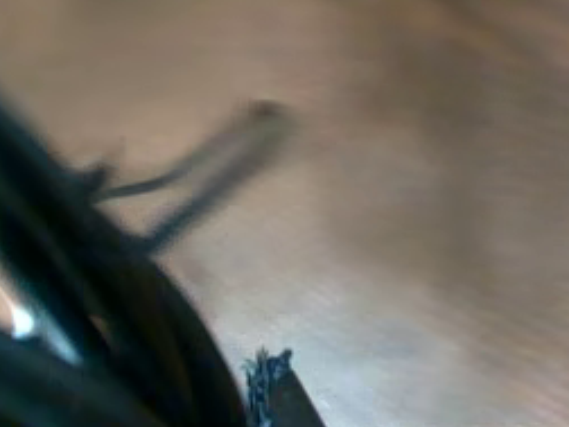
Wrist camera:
[request] Which is at less depth: the surface at [104, 175] or the surface at [527, 279]?
[reply] the surface at [527, 279]
[request] The surface at [527, 5] — depth? Report lengths in inches.
[reply] 11 inches
[request] Guess how far the surface at [366, 105] is from the lens. Report lengths in inches.
[reply] 12 inches
[request] I need the actual distance from the surface at [502, 159] to the surface at [314, 224], not the on-screen one. Report lengths in inches.
[reply] 3 inches
[request] Depth of the surface at [502, 159] from the viewer? Report lengths in inches.
[reply] 11 inches
[request] Please report the distance between the lens and the surface at [536, 197]. Report lengths in inches.
[reply] 11 inches
[request] What's the distance to the surface at [314, 224] from the camera position? Report lengths in inches.
[reply] 12 inches
